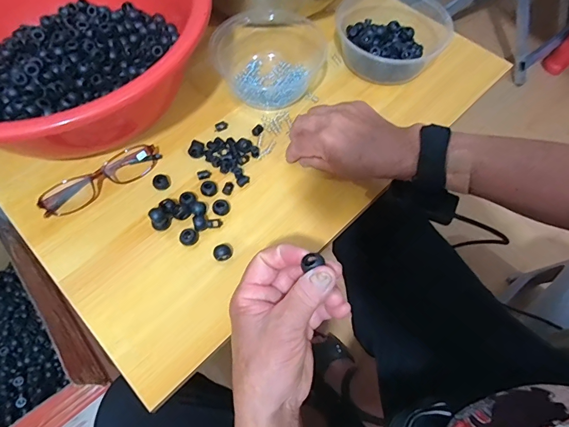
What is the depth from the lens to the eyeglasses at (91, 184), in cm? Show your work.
Opposite edges: (40, 208), (158, 148)
Real span across the view ≈ 14.6 cm
Span in the image = √((158 - 40)² + (208 - 148)²) = 132 px
Focal length ≈ 380 px
Depth = focal length · real span / span in the image = 380 · 14.6 / 132 = 42.0 cm
